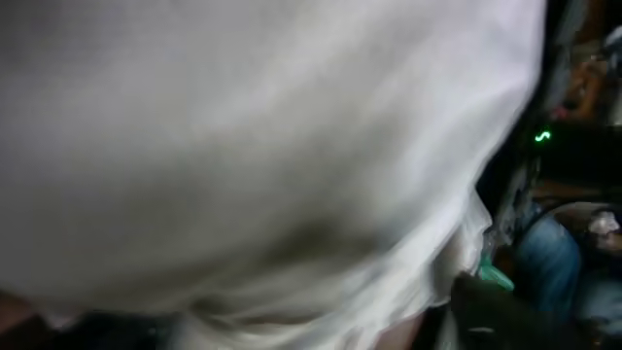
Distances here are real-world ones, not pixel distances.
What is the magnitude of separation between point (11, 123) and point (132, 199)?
0.094 ft

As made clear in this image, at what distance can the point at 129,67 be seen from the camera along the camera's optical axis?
75 millimetres

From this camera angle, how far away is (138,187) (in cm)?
8.1

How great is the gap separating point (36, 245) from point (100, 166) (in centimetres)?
2.4

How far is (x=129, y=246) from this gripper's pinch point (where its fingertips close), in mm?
52

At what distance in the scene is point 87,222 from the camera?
0.078 metres

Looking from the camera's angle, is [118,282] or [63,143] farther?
[118,282]

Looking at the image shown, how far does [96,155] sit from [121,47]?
26 millimetres

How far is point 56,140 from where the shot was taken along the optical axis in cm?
6.9

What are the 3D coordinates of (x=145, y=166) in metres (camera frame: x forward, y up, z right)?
(0.081, 0.002, -0.043)

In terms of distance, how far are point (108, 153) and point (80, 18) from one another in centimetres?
3.0

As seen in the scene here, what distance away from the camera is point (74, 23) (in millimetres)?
67

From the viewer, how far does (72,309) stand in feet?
0.283

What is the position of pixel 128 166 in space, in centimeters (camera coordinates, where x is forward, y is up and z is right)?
(7.9, 0.2, -4.6)

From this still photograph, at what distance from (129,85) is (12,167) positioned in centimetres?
3.0

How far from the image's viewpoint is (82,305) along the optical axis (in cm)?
8.8

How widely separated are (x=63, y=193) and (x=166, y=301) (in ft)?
0.156

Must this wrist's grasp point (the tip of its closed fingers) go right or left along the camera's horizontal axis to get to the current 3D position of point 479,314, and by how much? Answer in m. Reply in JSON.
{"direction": "right", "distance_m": 0.045}

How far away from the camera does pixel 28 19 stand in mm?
65

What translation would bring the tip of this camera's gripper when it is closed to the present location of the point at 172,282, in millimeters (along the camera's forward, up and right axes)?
(5, 0, -44)

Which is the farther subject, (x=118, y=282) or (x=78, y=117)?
(x=118, y=282)

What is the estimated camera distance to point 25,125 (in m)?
0.066

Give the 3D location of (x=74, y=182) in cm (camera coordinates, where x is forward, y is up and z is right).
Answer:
(7.4, -0.2, -5.6)

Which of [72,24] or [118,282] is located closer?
[72,24]
